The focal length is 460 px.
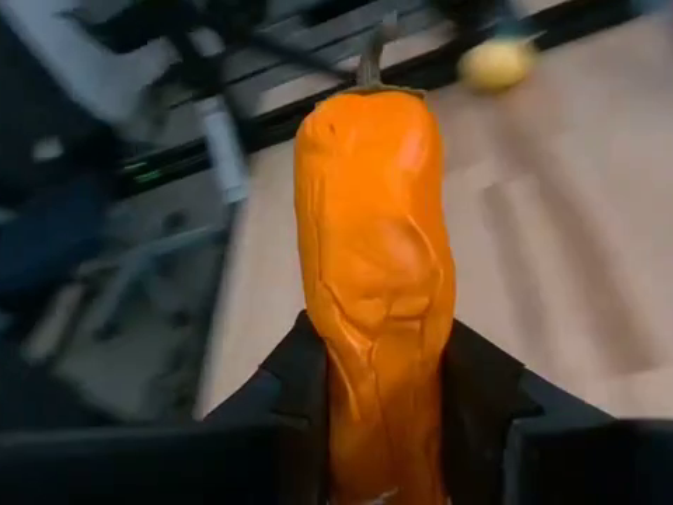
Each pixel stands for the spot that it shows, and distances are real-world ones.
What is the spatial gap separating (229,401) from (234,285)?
503mm

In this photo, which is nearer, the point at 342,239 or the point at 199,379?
the point at 342,239

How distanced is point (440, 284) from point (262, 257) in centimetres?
49.3

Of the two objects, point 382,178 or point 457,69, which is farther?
point 457,69

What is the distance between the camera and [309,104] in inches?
28.32

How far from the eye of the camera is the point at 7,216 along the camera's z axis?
6.033ft

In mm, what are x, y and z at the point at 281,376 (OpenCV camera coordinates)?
(-9, 20, 72)

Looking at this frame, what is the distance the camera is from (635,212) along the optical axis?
0.404m

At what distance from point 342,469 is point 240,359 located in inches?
16.32

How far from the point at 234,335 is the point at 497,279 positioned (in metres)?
0.281

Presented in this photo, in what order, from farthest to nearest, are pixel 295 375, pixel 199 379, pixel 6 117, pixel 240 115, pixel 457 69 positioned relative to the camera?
1. pixel 6 117
2. pixel 240 115
3. pixel 457 69
4. pixel 199 379
5. pixel 295 375

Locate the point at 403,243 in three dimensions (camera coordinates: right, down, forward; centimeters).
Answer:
(1.2, -0.2, 8.4)

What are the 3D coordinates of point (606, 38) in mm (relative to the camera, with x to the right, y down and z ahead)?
(345, -273, 569)

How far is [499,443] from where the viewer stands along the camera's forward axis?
0.201ft

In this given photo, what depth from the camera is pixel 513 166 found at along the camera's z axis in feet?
1.627

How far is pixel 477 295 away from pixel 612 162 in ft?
0.653

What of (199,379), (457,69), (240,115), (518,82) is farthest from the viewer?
(240,115)

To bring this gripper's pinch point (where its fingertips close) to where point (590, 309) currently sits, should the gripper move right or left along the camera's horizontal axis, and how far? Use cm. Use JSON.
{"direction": "right", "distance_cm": 19.5}

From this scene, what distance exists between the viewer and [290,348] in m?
0.083

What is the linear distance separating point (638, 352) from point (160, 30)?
64.0cm

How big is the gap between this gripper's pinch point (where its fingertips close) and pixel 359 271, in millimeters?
30

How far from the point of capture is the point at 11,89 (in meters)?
1.625

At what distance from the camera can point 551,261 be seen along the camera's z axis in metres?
0.406

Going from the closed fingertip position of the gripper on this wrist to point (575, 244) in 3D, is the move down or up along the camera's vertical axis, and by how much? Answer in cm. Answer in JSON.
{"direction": "up", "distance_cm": 2.6}

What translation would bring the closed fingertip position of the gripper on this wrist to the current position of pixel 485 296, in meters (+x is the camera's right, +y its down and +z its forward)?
(0.123, 0.022, 0.303)

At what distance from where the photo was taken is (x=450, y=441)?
8.0 cm

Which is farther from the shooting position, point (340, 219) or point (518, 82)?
point (518, 82)
